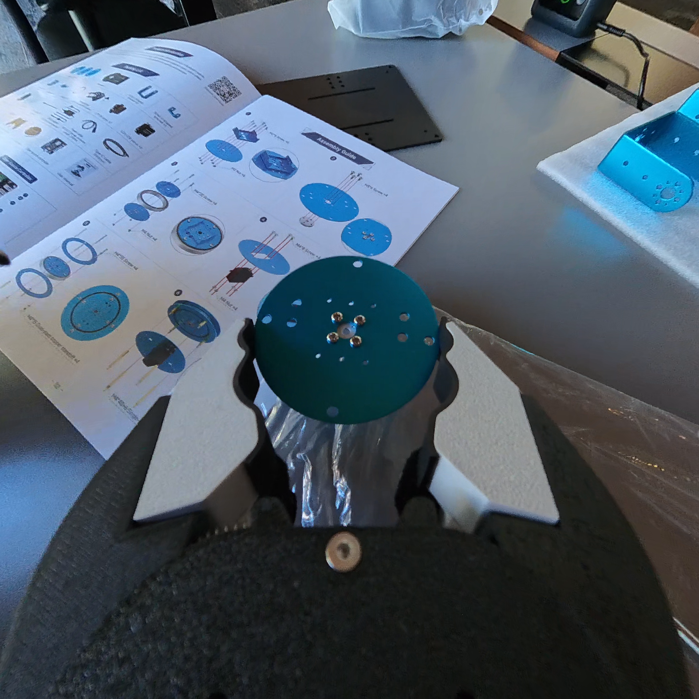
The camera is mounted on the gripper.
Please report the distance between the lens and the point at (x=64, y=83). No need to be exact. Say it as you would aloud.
twenty-eight centimetres
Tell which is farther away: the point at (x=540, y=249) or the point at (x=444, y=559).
the point at (x=540, y=249)
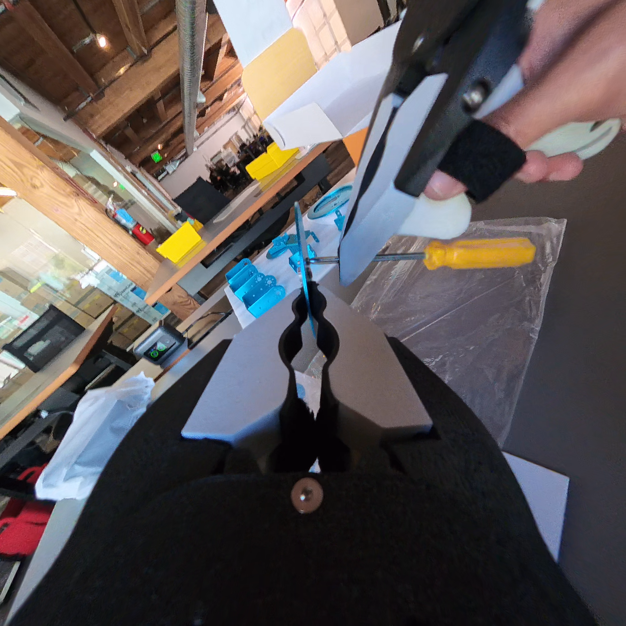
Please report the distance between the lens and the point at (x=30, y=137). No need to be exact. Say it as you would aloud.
two hundred ninety-nine centimetres
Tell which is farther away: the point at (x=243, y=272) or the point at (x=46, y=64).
the point at (x=46, y=64)
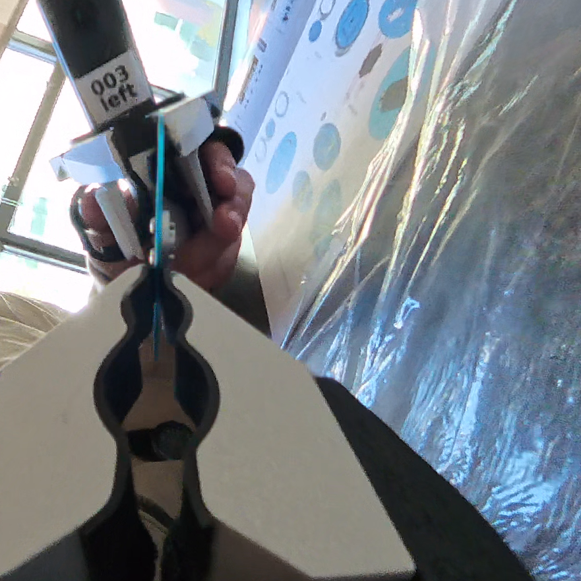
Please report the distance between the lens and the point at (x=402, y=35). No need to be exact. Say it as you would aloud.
twenty-six centimetres
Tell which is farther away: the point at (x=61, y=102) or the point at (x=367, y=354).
the point at (x=61, y=102)
